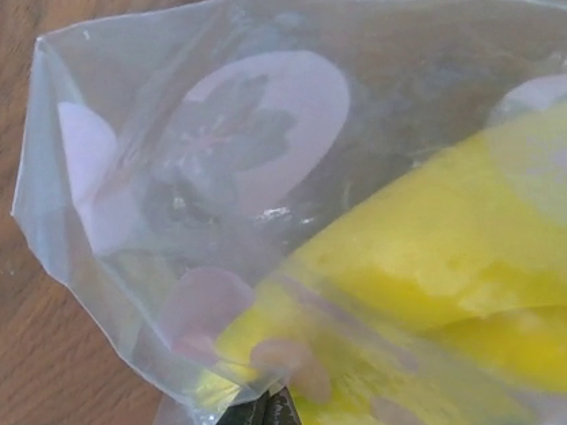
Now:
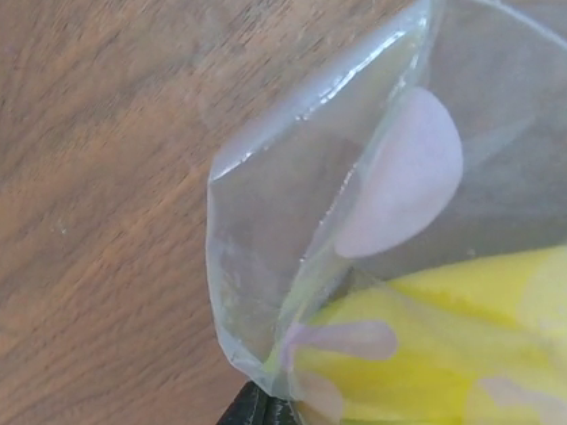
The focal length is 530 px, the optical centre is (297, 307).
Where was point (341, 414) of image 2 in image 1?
hidden
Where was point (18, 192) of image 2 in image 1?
out of view
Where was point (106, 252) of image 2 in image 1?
[52, 288]
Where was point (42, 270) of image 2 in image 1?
out of view
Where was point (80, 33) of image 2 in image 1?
[8, 102]
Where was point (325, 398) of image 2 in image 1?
hidden
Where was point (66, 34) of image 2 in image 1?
out of view
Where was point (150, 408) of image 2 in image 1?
out of view
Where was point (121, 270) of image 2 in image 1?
[67, 303]
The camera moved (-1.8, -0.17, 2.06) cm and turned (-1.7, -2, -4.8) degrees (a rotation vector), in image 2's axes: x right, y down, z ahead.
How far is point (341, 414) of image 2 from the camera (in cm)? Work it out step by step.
Same point in image 1: hidden, so can't triangulate
Depth ≈ 15.3 cm
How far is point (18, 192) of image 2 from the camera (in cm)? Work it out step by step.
Same point in image 1: out of view, so can't triangulate
Depth ≈ 15.8 cm
